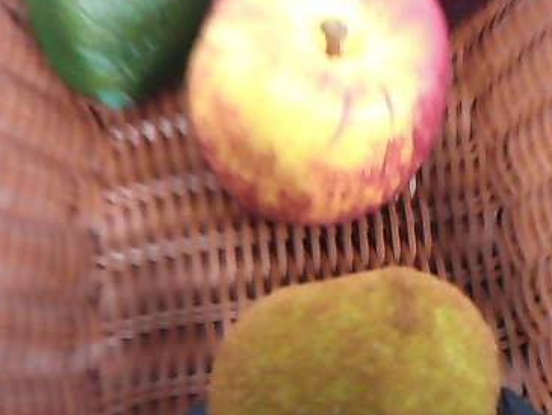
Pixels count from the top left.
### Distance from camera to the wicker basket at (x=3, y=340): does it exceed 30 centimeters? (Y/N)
N

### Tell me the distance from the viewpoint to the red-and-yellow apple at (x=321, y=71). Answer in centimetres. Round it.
17 centimeters

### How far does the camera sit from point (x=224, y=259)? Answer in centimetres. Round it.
22 centimeters

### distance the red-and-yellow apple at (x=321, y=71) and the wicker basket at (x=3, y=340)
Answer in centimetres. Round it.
10 centimeters

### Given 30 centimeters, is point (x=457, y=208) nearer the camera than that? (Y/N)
Y

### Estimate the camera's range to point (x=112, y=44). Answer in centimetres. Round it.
20 centimeters

